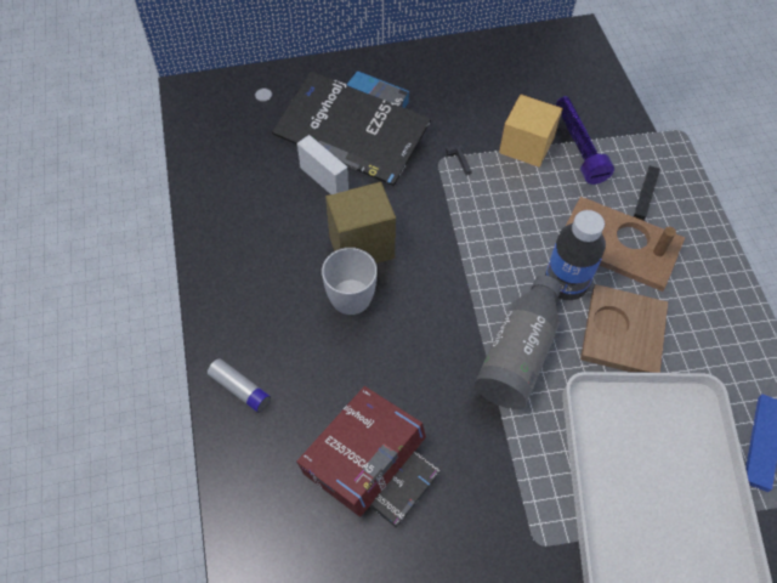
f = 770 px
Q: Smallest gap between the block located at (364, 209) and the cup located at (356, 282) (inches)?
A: 0.2 in
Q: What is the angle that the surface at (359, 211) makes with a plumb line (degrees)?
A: 90 degrees
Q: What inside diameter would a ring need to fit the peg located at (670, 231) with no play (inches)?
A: 0.5 in
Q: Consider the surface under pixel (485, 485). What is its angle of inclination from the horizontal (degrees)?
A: 0 degrees
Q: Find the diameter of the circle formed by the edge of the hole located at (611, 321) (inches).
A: 1.5 in
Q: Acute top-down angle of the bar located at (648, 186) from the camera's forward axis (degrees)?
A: 21 degrees
